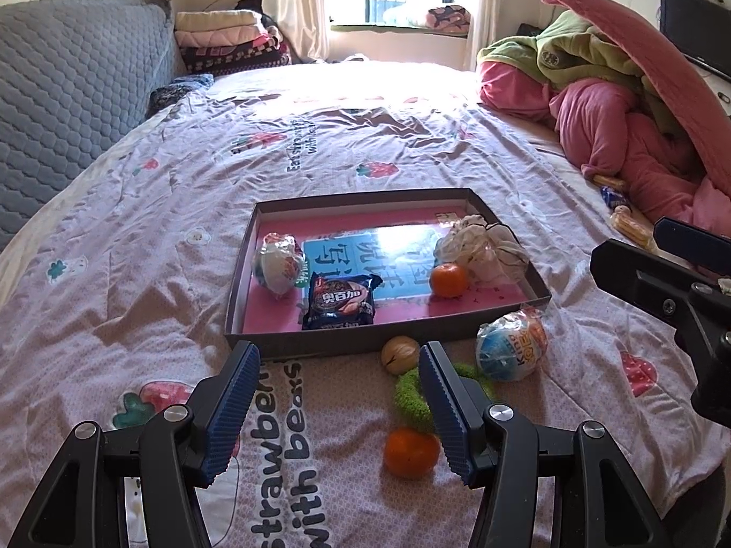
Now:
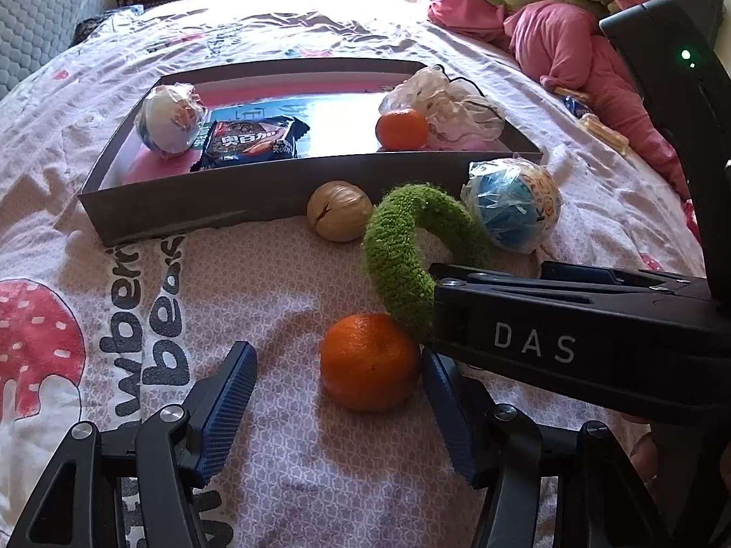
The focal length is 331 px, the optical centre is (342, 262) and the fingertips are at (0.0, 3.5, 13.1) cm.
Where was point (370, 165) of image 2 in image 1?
[421, 325]
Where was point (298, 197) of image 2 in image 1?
[374, 341]
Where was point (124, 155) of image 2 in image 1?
[242, 290]
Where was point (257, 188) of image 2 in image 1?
[348, 339]
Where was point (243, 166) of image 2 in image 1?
[340, 328]
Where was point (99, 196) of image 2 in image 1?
[241, 337]
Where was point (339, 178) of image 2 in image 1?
[401, 334]
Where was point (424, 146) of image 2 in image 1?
[464, 294]
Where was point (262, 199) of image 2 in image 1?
[352, 345]
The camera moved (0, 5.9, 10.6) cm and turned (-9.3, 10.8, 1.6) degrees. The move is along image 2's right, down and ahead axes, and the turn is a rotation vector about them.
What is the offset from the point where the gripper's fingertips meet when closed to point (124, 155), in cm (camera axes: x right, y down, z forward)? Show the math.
Same point in image 1: (242, 290)
Lens distortion: too large to triangulate
Estimated depth ≈ 19.8 cm
Right of the camera ≈ -16.2 cm
Down from the camera ≈ -7.9 cm
Offset = (right, down, depth) - fingertips = (-16.2, -7.9, 19.8) - (0.0, 3.5, 13.1) = (-16.2, -11.4, 6.7) cm
If I closed now, would that point be between the fingertips? no
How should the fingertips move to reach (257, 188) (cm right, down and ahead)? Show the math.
Same point in image 1: (348, 339)
Lens distortion: small
Without the rotation = (348, 339) rotated by (9.3, -10.8, -1.6) degrees = (287, 285)
Parallax in y = 285 - 188 = 97 px
Pixels from centre = 285 - 262 = 23 px
Depth = (focal length × move down - pixels from centre × move ahead) / parallax = (331 × 5.9 - 23 × 10.6) / 97 = (1952.9 - 243.8) / 97 = 1709.1 / 97 = 17.6 cm
Right of the camera ≈ -4.7 cm
Down from the camera ≈ -4.1 cm
Offset = (right, down, depth) - fingertips = (-4.7, -4.1, 17.6) - (0.0, 3.5, 13.1) = (-4.7, -7.6, 4.5) cm
If I closed now, would that point be between the fingertips? no
